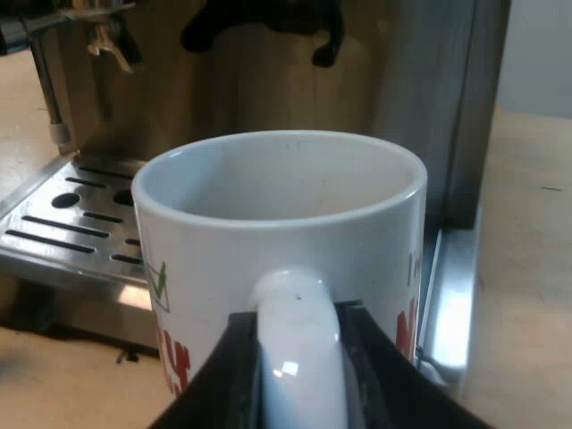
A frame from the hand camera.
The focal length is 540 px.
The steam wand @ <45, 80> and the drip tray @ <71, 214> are 9 cm apart.
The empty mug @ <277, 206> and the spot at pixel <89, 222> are 23 cm apart.
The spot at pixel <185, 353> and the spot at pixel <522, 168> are 46 cm apart.
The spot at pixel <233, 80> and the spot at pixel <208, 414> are 30 cm apart.
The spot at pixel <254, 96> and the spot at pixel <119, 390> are 20 cm apart.
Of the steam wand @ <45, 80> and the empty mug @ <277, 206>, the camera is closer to the empty mug.
